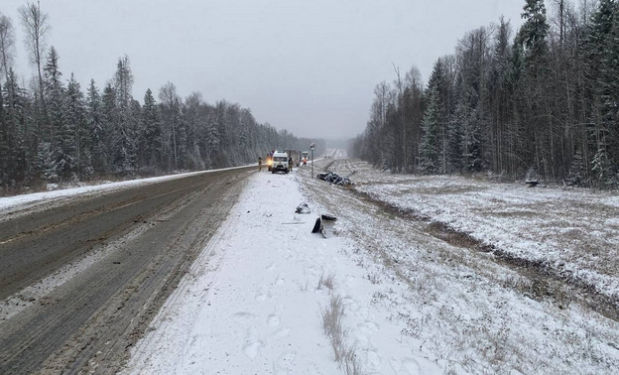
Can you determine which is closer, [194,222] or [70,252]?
[70,252]

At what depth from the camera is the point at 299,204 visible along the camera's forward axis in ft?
49.8

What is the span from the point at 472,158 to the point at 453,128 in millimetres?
5893

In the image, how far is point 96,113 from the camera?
50.7 metres

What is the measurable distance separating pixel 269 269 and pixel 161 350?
3.23 metres

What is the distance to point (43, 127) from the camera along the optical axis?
40.5 metres

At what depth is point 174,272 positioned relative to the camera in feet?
21.7

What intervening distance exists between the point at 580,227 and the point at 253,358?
50.1 feet

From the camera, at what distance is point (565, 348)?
246 inches

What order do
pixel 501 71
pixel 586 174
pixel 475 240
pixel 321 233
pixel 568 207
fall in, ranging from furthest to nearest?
pixel 501 71 > pixel 586 174 > pixel 568 207 > pixel 475 240 > pixel 321 233

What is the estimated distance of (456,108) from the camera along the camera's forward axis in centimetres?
5147

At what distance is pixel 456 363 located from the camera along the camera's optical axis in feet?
15.9

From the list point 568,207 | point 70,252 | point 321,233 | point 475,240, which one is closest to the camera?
point 70,252

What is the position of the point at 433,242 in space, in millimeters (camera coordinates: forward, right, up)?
(13523, 5047, -2232)

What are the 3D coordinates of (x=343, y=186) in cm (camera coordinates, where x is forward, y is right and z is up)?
(3475, 357, 16)

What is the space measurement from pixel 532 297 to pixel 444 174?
40.8 m

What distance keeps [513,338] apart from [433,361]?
2761mm

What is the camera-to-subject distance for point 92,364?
3740 mm

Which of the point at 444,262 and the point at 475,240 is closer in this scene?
the point at 444,262

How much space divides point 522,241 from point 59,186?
24850mm

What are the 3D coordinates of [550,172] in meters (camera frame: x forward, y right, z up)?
(34.91, 25.17, 1.61)

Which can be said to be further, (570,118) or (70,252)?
(570,118)

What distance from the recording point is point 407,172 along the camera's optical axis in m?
53.6
